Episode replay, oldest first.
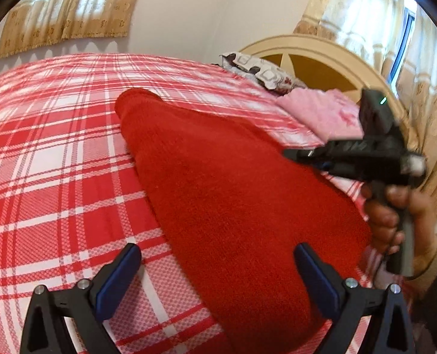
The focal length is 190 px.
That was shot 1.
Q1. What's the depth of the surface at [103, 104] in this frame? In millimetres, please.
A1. approx. 245mm

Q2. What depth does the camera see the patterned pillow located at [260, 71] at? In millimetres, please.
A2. approx. 887mm

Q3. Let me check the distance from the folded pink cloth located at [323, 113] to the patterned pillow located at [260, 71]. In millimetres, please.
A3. approx. 491mm

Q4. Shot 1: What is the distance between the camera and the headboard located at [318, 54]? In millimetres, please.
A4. approx. 862mm

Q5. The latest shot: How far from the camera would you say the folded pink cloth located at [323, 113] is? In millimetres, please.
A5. approx. 581mm

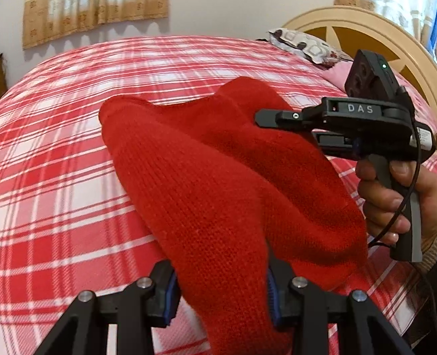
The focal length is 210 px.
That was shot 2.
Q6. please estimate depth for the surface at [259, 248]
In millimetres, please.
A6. approx. 93mm

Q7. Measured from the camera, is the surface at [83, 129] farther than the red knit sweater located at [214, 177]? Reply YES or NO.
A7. YES

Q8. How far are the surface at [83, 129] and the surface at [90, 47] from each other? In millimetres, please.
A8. approx. 952mm

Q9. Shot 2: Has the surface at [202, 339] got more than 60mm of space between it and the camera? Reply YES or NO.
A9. YES

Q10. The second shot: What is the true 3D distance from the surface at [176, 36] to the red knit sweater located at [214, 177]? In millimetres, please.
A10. approx. 1314mm

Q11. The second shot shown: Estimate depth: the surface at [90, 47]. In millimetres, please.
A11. approx. 798mm

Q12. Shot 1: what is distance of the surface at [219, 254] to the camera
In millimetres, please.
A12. approx. 108mm

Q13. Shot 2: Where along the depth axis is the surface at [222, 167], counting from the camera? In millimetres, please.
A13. approx. 118mm

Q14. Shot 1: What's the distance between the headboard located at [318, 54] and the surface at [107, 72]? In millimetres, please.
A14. approx. 1185mm

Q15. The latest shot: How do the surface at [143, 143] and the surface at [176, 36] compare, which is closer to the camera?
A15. the surface at [143, 143]

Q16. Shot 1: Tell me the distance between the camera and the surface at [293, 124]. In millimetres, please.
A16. approx. 534mm

